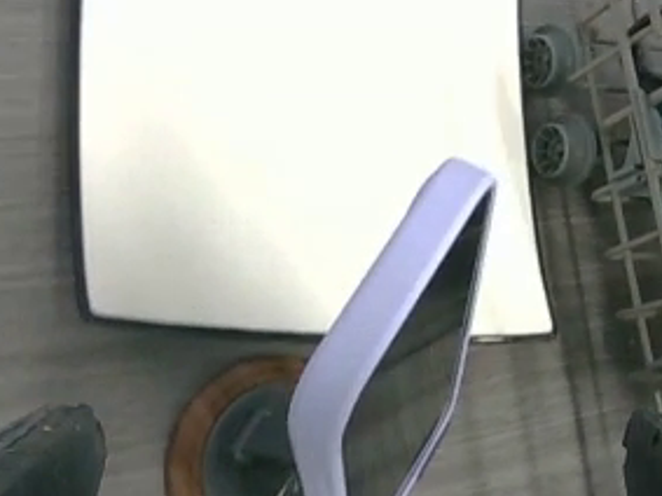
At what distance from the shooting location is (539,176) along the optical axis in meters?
0.464

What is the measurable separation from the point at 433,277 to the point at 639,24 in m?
0.287

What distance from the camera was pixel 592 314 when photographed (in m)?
0.459

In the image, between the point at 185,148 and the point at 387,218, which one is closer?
the point at 185,148

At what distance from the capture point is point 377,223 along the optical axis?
401 mm

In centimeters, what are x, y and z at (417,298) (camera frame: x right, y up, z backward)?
(1.8, -1.0, -18.5)

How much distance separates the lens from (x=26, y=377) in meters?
0.334

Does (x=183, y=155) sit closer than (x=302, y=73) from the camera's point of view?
Yes

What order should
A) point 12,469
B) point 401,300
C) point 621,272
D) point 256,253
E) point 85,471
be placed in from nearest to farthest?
point 12,469, point 85,471, point 401,300, point 256,253, point 621,272

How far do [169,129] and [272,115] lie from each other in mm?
46

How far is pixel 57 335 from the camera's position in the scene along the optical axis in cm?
34.3

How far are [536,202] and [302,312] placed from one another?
0.152 meters

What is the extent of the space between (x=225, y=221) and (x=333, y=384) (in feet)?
0.661

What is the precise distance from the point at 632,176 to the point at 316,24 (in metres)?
0.155

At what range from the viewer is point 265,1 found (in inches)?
15.82

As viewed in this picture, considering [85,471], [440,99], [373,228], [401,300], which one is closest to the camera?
[85,471]

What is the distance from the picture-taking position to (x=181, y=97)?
37.5 cm

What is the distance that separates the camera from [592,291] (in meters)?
0.463

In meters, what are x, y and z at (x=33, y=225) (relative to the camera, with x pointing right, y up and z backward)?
(-0.110, 0.008, -0.349)

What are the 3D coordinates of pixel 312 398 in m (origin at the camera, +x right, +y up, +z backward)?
(-0.004, -0.029, -0.177)

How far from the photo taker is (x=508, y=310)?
16.16 inches

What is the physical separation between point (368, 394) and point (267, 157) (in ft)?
0.713

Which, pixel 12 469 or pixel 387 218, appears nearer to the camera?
pixel 12 469
